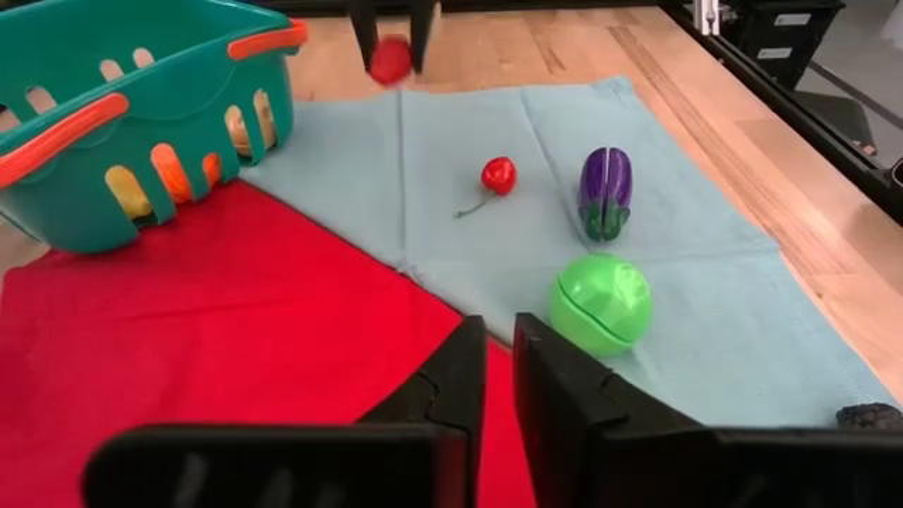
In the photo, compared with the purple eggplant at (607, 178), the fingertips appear lower.
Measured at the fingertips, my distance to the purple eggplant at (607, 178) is 8.3 inches.
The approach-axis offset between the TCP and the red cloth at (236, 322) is 4.6 inches.
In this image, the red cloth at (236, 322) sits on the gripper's left.
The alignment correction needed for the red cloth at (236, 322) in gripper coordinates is 5.0 inches left and 2.3 inches down.
